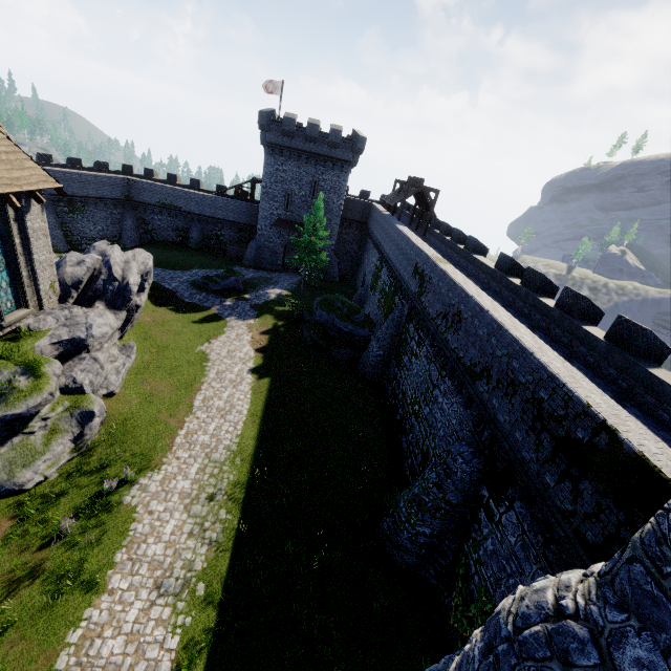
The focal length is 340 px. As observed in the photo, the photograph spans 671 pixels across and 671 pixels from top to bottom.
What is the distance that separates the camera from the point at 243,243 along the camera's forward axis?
1806 inches

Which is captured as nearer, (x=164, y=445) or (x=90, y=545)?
(x=90, y=545)

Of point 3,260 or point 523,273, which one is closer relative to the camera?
point 3,260

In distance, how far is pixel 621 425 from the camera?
279 inches

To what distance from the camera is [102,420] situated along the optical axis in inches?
620

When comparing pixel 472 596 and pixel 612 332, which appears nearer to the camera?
pixel 472 596

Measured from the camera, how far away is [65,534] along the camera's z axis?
39.3 ft

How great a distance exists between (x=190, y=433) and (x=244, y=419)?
9.61ft

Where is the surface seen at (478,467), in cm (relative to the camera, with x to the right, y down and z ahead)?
(505, 464, 1184)

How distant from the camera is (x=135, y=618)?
34.3 feet

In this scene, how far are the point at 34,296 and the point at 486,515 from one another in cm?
2149

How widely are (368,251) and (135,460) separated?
33.9 meters

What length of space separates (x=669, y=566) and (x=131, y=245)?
172 ft

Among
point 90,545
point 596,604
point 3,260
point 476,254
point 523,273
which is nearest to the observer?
point 596,604

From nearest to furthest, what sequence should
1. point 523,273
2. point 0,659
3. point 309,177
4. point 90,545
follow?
point 0,659
point 90,545
point 523,273
point 309,177

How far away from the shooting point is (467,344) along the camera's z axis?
13.4 meters

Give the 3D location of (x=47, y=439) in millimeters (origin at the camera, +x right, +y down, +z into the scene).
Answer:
(-11895, 4312, 13867)

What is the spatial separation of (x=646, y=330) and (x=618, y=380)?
5.85ft

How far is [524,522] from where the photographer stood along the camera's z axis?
9500 mm

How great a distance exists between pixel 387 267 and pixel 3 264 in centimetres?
2466

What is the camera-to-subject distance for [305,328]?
29.1 meters

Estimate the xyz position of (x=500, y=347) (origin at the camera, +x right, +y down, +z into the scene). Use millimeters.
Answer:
(5499, 401, 11172)

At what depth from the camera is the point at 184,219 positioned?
44.2 meters
